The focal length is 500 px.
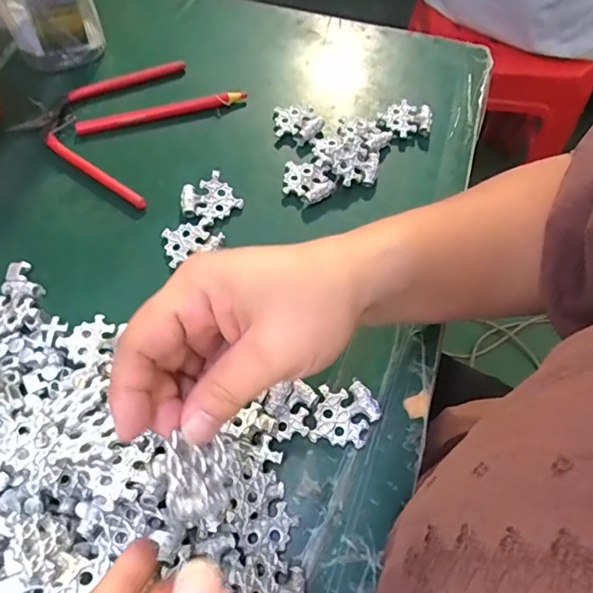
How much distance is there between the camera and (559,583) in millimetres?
162

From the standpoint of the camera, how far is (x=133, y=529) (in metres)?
0.247

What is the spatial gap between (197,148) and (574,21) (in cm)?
71.8

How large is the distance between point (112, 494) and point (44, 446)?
5.2 cm

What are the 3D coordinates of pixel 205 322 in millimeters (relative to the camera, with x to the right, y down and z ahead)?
(-36, 11, 201)

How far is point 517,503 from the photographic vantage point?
7.25 inches

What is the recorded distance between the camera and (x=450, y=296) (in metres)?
0.261

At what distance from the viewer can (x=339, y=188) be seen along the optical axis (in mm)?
379

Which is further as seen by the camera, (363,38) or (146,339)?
(363,38)

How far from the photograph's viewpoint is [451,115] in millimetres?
417

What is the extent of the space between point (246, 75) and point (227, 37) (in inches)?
1.83

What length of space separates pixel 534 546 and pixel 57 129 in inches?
16.57

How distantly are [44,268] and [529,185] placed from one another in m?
0.322

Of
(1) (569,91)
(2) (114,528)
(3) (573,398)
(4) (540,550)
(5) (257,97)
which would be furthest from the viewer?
(1) (569,91)

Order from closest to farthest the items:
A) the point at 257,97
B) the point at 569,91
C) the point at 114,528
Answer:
the point at 114,528
the point at 257,97
the point at 569,91

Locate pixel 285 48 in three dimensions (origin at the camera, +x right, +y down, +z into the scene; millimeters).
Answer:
(-10, -225, 451)

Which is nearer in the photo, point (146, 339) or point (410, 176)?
point (146, 339)

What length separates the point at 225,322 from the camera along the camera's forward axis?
0.203 meters

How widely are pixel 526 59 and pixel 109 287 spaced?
762 millimetres

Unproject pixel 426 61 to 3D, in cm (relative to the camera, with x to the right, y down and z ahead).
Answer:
(11.8, -21.3, 45.2)

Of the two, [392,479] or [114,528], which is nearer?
[114,528]

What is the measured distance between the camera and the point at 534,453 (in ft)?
0.624

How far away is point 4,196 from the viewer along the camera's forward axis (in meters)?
0.382
